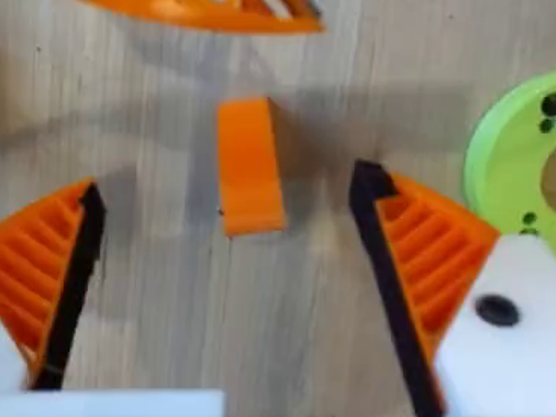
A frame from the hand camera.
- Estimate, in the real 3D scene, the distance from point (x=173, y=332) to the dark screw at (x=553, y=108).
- That's roughly 20.5 cm.
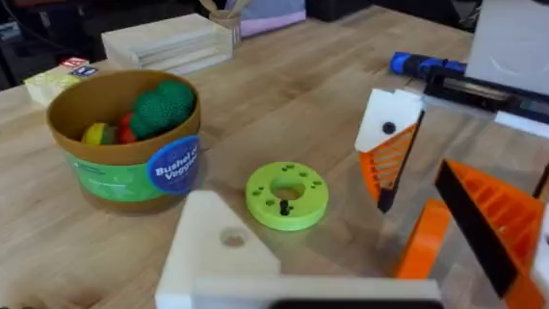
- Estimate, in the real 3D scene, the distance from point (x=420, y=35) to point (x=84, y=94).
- That's roughly 72.8 cm.
